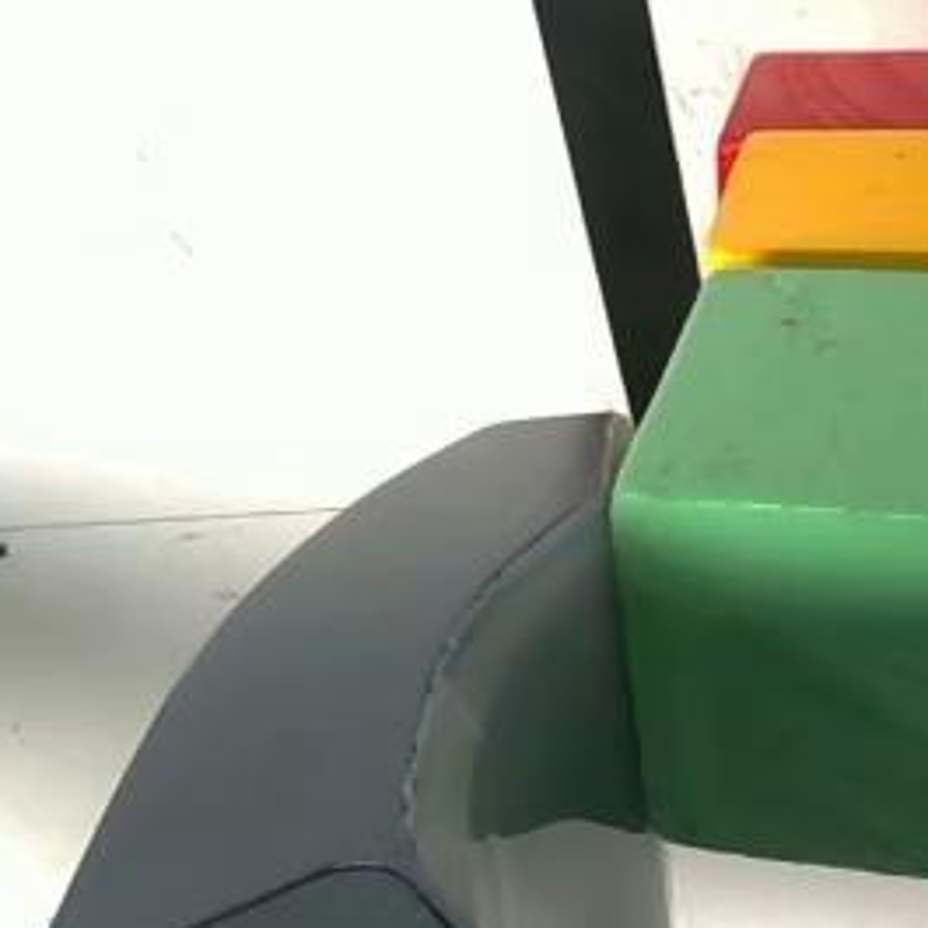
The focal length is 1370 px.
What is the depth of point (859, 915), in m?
0.322
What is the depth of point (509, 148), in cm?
22.8
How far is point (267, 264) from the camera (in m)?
0.251
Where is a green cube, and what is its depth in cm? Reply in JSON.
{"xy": [877, 516], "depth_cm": 9.7}
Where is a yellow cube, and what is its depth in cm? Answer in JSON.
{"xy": [894, 201], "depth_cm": 14.4}
